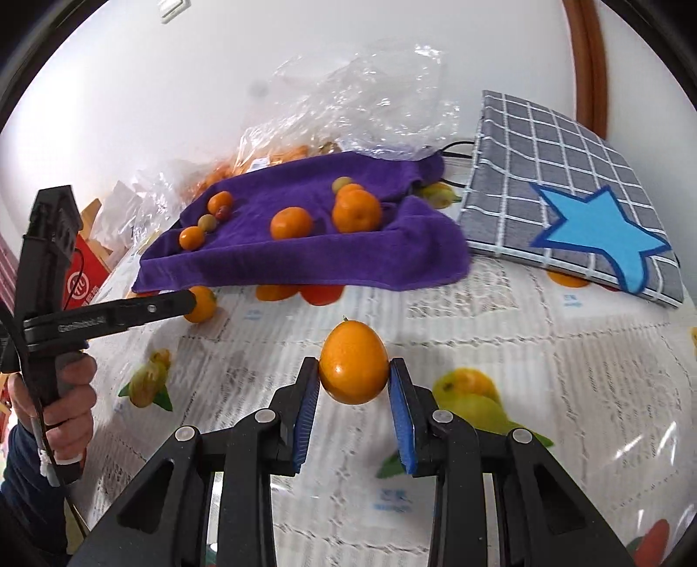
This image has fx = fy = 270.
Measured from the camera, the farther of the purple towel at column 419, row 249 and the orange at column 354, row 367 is the purple towel.
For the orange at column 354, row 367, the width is 0.03 meters.
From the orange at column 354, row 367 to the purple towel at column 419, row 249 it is 0.10 meters.
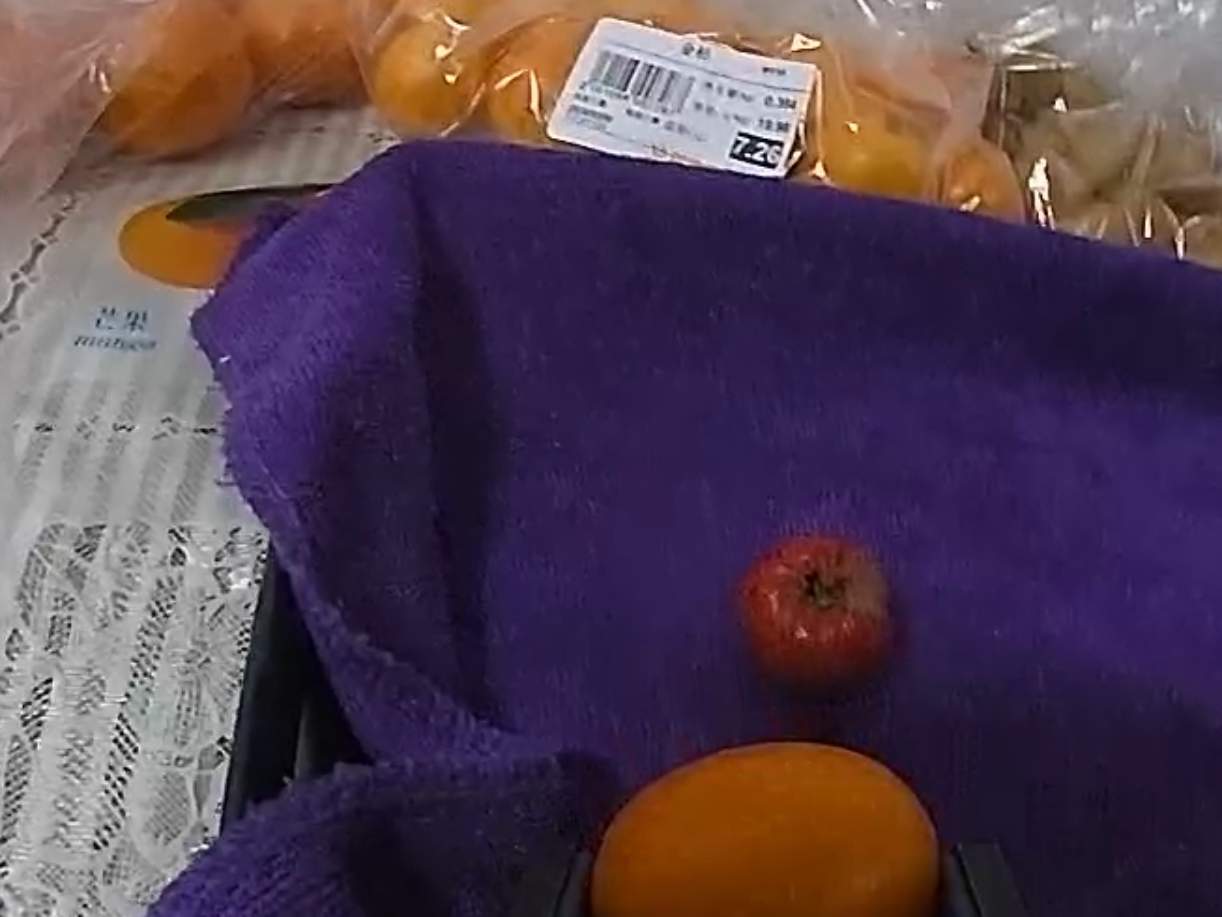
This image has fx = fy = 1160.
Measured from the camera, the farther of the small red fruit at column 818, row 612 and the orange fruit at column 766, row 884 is the small red fruit.
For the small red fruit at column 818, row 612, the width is 0.02 meters.
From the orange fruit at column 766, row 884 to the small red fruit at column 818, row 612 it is 0.06 meters.
